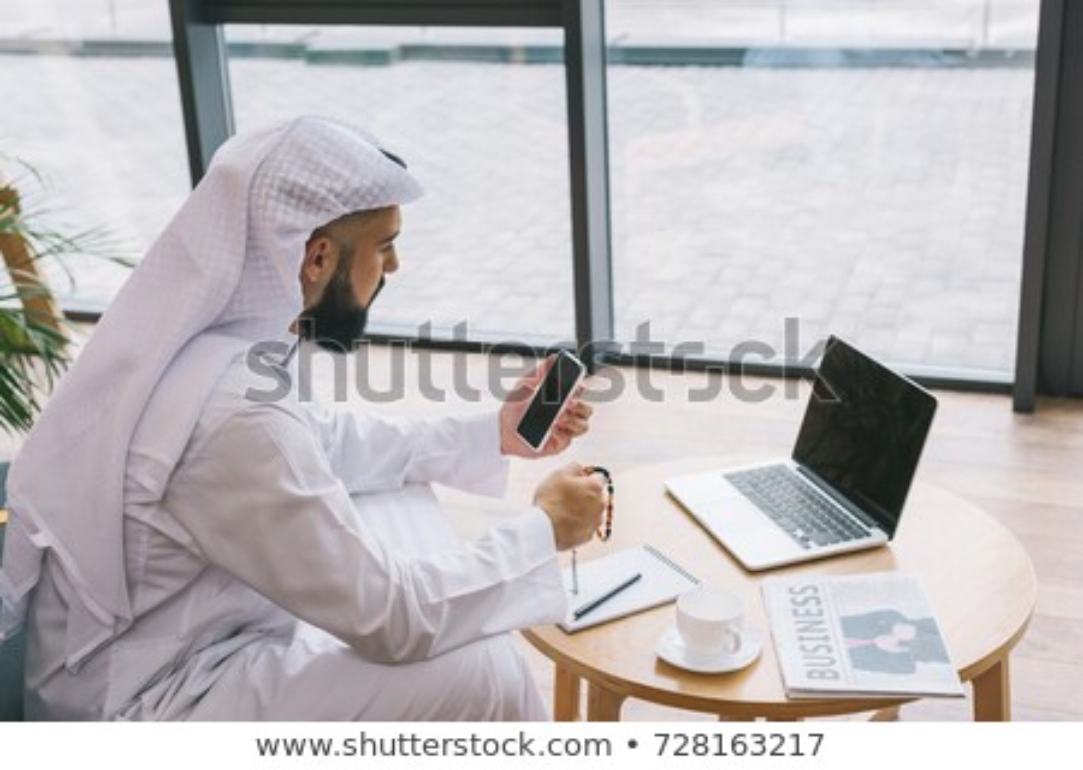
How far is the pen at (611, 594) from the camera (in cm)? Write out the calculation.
Edges: (572, 617), (642, 575)
Real size parallel to the image plane ≈ 10.9 cm
Size in the image = sqrt((642 - 572)^2 + (617 - 575)^2) = 82 px
Focal length ≈ 1440 px
Distance = focal length * real size / size in the image = 1440 * 10.9 / 82 = 191.4 cm
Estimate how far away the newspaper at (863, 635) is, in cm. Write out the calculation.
Edges: (771, 637), (944, 637)
Real size parallel to the image plane ≈ 21.6 cm
Size in the image = 944 - 771 = 173 px
Distance = focal length * real size / size in the image = 1440 * 21.6 / 173 = 179.8 cm
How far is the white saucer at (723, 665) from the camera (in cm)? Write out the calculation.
Edges: (655, 650), (761, 652)
Real size parallel to the image plane ≈ 13.0 cm
Size in the image = sqrt((761 - 655)^2 + (652 - 650)^2) = 106 px
Distance = focal length * real size / size in the image = 1440 * 13.0 / 106 = 176.6 cm
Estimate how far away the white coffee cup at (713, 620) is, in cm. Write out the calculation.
Edges: (705, 584), (705, 656)
Real size parallel to the image plane ≈ 8.8 cm
Size in the image = 656 - 584 = 72 px
Distance = focal length * real size / size in the image = 1440 * 8.8 / 72 = 176.0 cm
